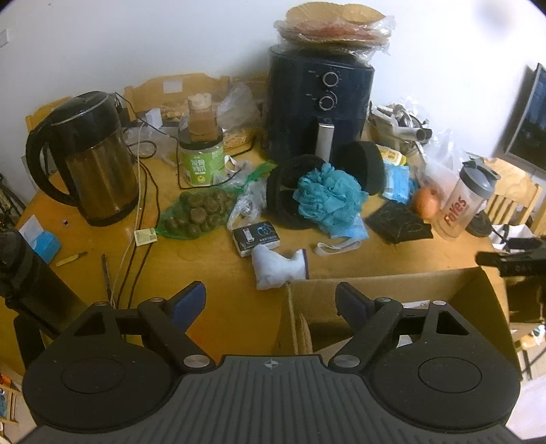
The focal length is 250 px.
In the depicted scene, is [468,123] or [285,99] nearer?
[285,99]

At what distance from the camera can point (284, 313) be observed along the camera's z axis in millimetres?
227

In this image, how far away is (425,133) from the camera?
53.8 cm

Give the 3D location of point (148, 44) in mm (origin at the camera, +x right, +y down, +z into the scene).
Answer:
(-437, -651, 650)

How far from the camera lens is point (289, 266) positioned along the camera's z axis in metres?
0.38

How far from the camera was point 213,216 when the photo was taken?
1.494 feet

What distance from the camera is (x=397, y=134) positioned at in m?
0.59

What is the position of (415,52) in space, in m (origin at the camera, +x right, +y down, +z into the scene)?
(0.535, -0.647, 0.657)

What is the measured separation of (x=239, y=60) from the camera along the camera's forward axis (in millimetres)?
736

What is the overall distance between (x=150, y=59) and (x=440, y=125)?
120.7cm

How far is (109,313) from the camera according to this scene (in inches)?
3.15

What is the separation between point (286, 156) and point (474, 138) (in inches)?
40.80

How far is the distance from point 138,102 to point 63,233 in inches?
22.69

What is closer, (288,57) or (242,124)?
(288,57)

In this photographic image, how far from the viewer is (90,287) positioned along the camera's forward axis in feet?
1.21

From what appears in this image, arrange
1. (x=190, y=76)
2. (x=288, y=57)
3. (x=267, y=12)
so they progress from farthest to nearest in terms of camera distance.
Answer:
(x=190, y=76) > (x=267, y=12) > (x=288, y=57)

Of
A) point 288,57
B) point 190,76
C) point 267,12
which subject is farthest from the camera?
point 190,76

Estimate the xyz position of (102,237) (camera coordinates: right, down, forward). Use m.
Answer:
(-0.353, 0.024, 0.445)

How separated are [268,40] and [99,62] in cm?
66.5

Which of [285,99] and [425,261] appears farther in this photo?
[285,99]

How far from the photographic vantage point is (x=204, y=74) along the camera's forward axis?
0.76 meters

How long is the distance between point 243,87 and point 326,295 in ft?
2.23

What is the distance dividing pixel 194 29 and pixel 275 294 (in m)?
0.85
